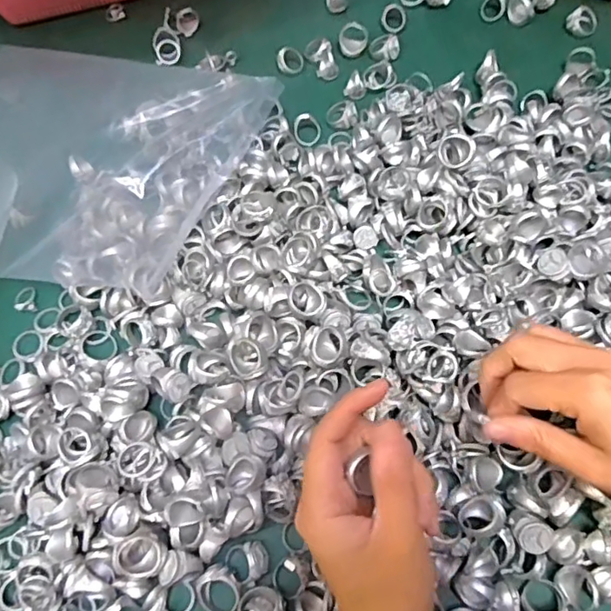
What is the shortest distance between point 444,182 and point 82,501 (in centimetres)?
32.8

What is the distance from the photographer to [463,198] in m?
0.413

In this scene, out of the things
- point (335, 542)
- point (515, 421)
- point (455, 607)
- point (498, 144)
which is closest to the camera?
point (335, 542)

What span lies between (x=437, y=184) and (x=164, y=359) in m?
0.239

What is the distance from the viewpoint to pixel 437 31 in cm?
52.2

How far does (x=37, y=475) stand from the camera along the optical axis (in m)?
0.355

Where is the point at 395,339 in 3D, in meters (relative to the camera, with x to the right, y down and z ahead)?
(0.058, 0.023, 0.356)

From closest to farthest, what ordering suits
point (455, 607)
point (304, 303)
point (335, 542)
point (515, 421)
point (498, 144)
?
point (335, 542), point (515, 421), point (455, 607), point (304, 303), point (498, 144)

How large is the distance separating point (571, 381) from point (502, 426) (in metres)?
0.044

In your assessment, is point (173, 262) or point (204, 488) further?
point (173, 262)

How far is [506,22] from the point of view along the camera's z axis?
0.518 m

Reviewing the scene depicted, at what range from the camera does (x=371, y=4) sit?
540mm

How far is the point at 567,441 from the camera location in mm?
266

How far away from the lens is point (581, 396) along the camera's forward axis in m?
0.256

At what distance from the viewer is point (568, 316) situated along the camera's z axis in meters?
0.378

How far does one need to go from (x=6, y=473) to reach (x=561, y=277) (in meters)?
0.388

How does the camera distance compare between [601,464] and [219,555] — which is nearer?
[601,464]

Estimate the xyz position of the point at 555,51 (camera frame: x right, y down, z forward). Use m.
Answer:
(0.230, -0.230, 0.509)

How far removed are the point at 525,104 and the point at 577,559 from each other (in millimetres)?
349

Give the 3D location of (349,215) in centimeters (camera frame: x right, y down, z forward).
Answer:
(3.5, -6.8, 42.6)

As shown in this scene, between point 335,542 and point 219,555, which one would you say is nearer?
point 335,542

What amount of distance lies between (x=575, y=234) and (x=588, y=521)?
0.665 feet

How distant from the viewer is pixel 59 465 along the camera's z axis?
0.361 metres
